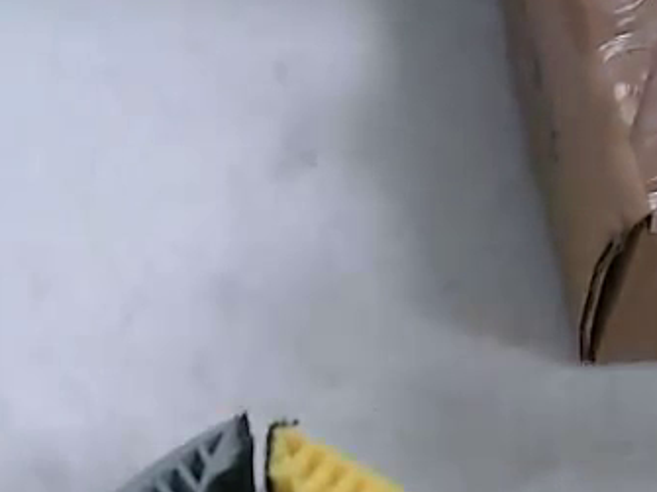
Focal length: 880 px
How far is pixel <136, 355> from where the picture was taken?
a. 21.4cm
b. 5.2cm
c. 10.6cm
a.

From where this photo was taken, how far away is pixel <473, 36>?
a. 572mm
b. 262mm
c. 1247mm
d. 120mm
b.

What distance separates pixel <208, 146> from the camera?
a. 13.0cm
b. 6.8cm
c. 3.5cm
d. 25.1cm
d.

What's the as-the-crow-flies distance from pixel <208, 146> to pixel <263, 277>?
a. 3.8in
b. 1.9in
b.

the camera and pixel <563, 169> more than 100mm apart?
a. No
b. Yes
b.

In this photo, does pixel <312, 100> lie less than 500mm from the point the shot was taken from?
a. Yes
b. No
a.

